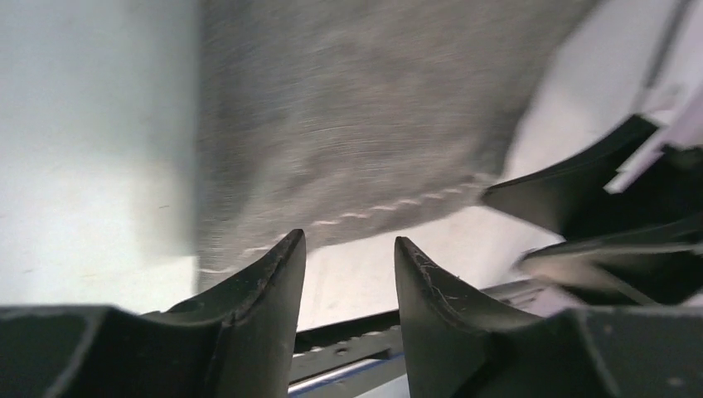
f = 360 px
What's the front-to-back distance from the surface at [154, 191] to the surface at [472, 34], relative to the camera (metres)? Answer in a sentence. The surface at [472, 34] sits deeper in the scene than the surface at [154, 191], by 0.053 m.
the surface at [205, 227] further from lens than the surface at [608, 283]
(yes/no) no
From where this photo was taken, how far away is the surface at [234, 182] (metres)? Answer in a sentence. The camera is separated from the surface at [234, 182] by 0.158 m.
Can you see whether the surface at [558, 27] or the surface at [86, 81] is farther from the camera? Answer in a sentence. Measured from the camera, the farther of the surface at [558, 27] and the surface at [86, 81] is the surface at [558, 27].
